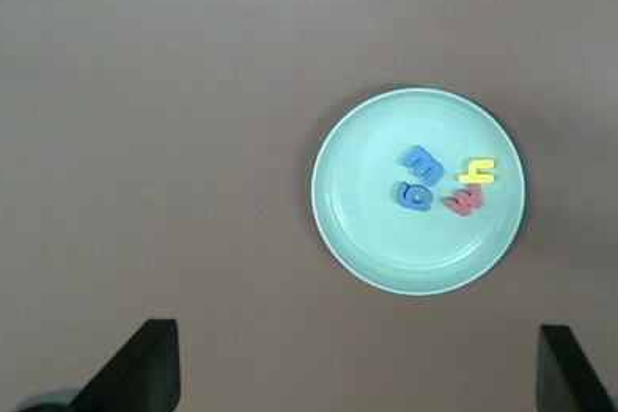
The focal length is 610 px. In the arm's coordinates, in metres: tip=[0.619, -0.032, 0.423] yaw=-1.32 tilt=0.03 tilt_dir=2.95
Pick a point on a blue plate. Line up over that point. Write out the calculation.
Blue plate: at (373, 181)
Spot straight below the gripper: (393, 139)
Error right in the picture ≈ -0.020 m
Error up in the picture ≈ -0.040 m
Picture right, in the arm's axes = (cos(yaw), sin(yaw)) = (cos(-1.32), sin(-1.32)) = (0.248, -0.969)
Picture up, in the arm's axes = (-sin(yaw), cos(yaw)) = (0.969, 0.248)
Move = error right × picture right + error up × picture up = -0.020 × (0.248, -0.969) + (-0.040) × (0.969, 0.248) = (-0.044, 0.009) m
Target = tip + move = (0.619, -0.032) + (-0.044, 0.009) = (0.575, -0.023) m
Length of the move = √((-0.044)² + 0.009²) = 0.045 m
Lined up already (within 0.02 m)? 0.045 ≥ 0.02, so no
